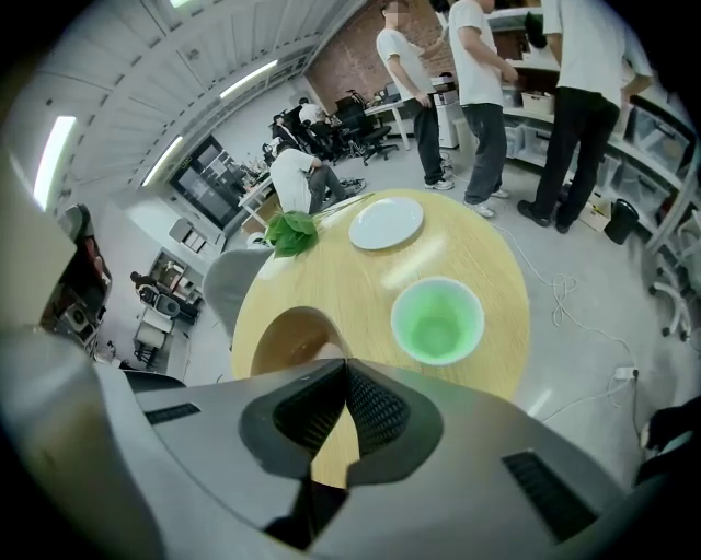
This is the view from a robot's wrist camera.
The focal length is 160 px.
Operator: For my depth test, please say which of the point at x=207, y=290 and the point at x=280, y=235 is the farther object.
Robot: point at x=207, y=290
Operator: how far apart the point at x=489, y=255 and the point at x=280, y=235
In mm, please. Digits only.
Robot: 414
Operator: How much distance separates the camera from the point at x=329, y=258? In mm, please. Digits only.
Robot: 345
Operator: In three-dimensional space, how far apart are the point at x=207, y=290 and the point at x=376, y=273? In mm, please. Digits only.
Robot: 746
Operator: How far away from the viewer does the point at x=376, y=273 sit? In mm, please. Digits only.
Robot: 265
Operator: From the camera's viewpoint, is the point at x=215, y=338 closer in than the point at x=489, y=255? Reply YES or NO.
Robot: NO
